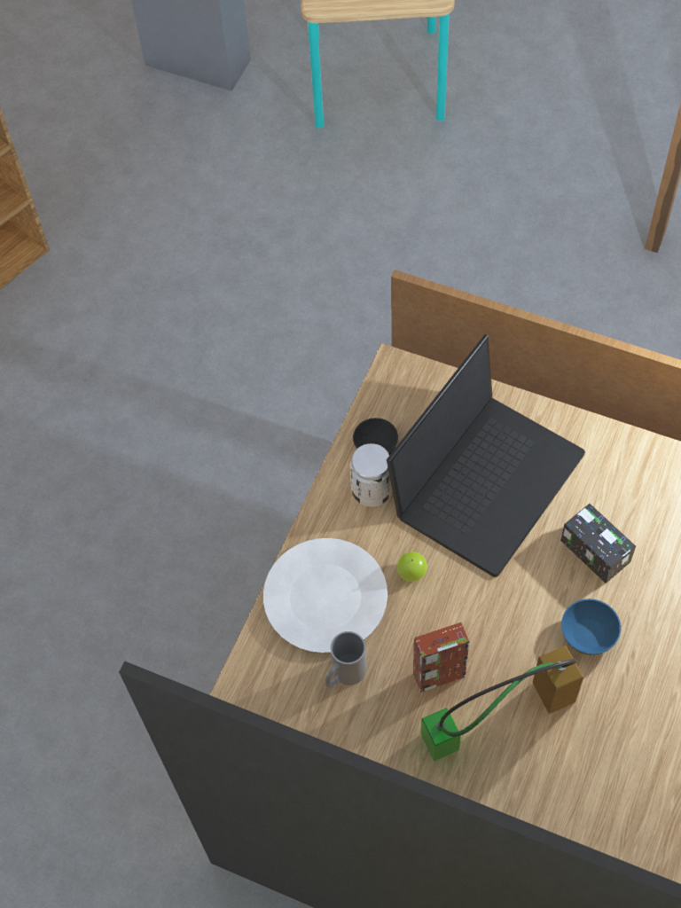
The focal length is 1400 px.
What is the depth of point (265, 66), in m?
4.528
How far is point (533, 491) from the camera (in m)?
2.895
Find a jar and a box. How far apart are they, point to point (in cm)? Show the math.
Jar: at (370, 475), depth ≈ 279.7 cm
Box: at (598, 543), depth ≈ 276.1 cm
Offset in the image plane ≈ 46.8 cm
Depth offset = 279.7 - 276.1 = 3.6 cm
Distance = √(offset in the image plane² + depth offset²) = √(46.8² + 3.6²) = 46.9 cm
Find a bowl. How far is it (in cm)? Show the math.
Location: (590, 626)
Edges: (561, 626), (620, 626)
Apparent size = 620 - 561 = 59 px
Physical size ≈ 11.3 cm
Depth = focal length × physical size / apparent size = 1400 × 11.3 / 59 = 268.1 cm
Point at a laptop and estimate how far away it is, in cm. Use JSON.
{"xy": [477, 469], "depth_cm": 292.5}
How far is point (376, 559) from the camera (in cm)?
284.5
